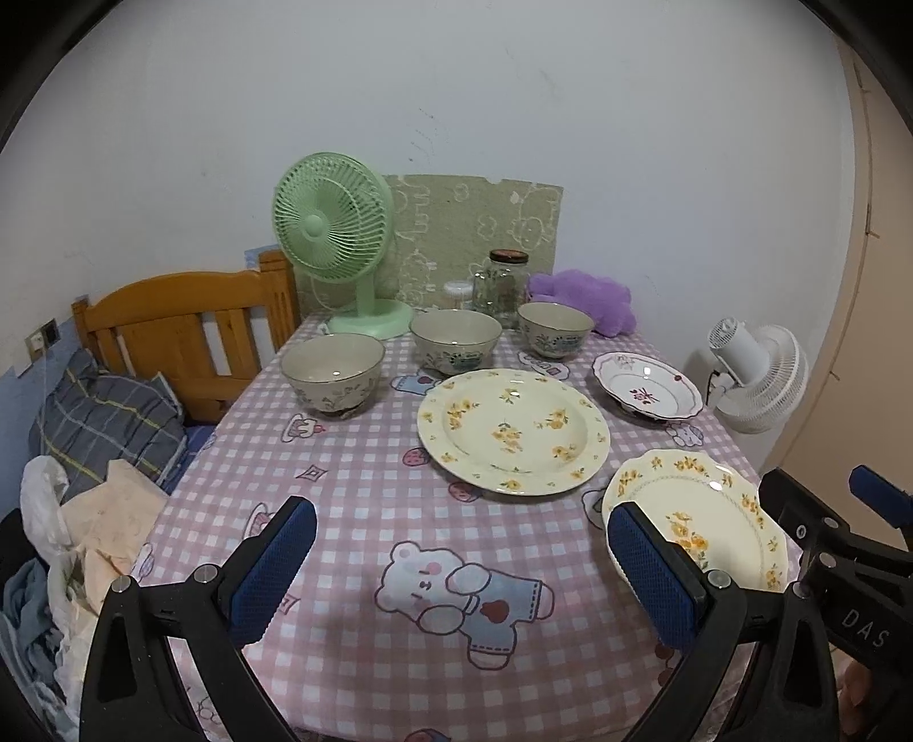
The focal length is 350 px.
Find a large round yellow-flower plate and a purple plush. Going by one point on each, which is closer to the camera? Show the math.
Large round yellow-flower plate: pixel (513, 430), depth ≈ 39.3 cm
Purple plush: pixel (587, 297), depth ≈ 62.2 cm
Compare the depths: 39.3 < 62.2
Closer to the camera: large round yellow-flower plate
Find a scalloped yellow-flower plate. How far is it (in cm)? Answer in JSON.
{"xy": [698, 516], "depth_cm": 28.2}
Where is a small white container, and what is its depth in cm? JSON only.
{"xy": [459, 293], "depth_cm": 61.1}
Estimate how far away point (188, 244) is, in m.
0.595
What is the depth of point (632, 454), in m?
0.372
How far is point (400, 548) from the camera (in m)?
0.268
